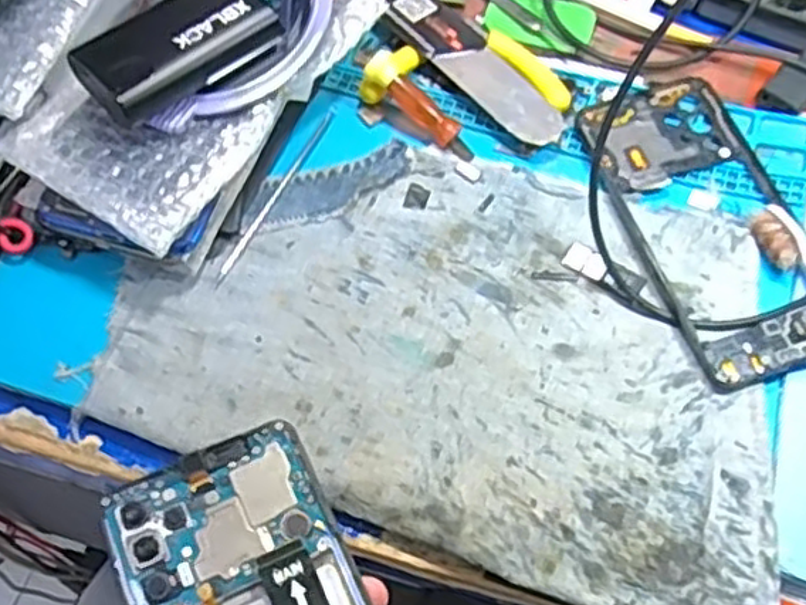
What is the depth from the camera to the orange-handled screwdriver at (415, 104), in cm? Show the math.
Edge pixels: (401, 47), (467, 162)
Actual size parallel to the image plane: about 6.5 cm
Size in the image = sqrt((467 - 401)^2 + (162 - 47)^2) = 133 px
Focal length: about 850 px
Depth = focal length * actual size / size in the image = 850 * 6.5 / 133 = 41.5 cm
